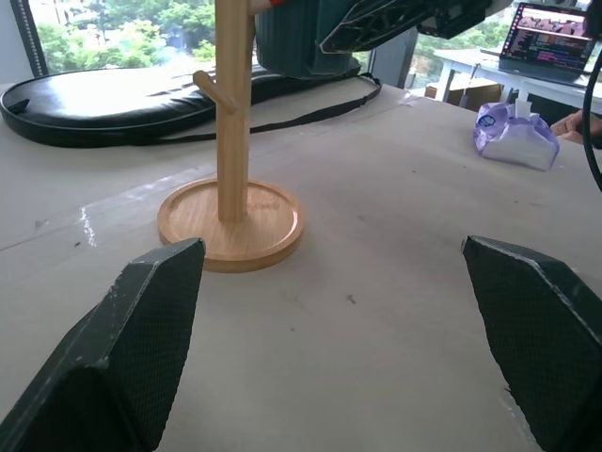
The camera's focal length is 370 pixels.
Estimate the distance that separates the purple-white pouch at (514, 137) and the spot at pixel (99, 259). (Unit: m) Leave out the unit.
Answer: 0.494
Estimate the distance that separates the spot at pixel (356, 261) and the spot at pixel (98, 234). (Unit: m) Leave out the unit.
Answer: 0.202
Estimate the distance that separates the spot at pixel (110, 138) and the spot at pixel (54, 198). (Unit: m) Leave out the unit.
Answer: 0.105
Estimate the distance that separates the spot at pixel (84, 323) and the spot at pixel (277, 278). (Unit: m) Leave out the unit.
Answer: 0.209
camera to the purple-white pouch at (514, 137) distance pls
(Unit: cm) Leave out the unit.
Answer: 48.2
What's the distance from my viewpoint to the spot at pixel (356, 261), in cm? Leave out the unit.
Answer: 29.5
